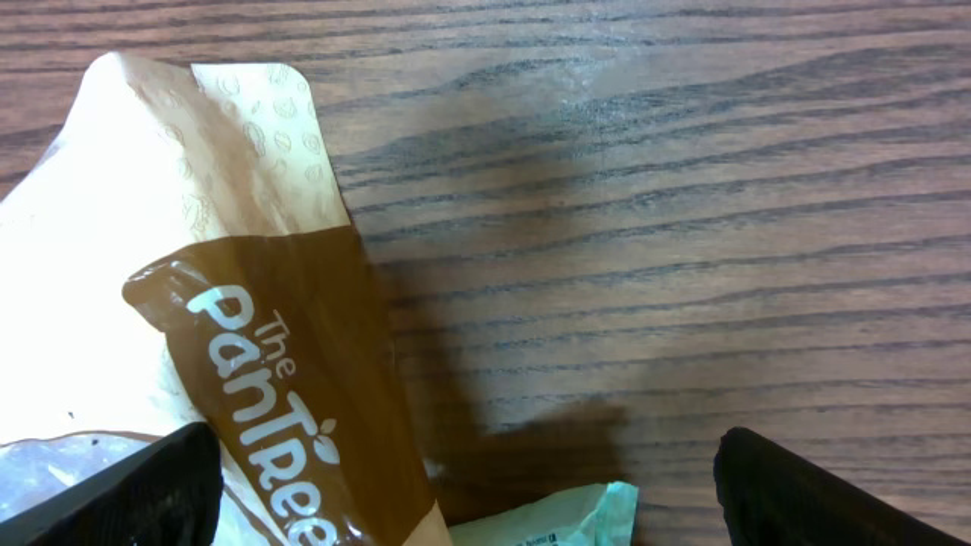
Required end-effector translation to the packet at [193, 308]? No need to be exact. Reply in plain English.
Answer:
The fingertips will meet the packet at [193, 308] after a gripper-frame move of 52 mm to the left, 28 mm up and 6 mm forward.
